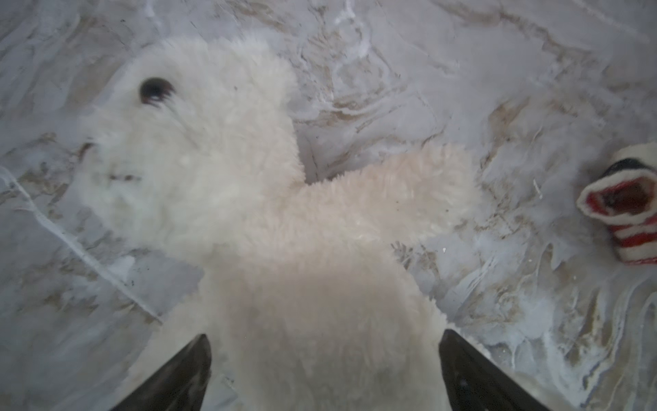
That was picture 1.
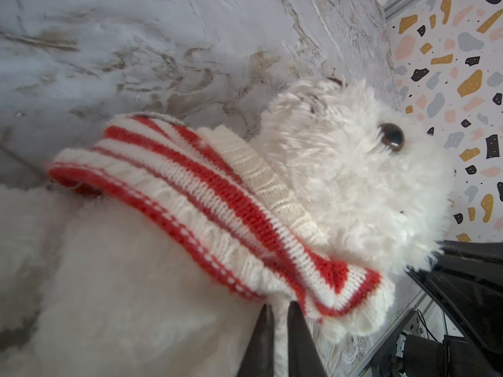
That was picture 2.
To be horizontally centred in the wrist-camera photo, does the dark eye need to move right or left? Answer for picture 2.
left
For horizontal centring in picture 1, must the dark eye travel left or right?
right
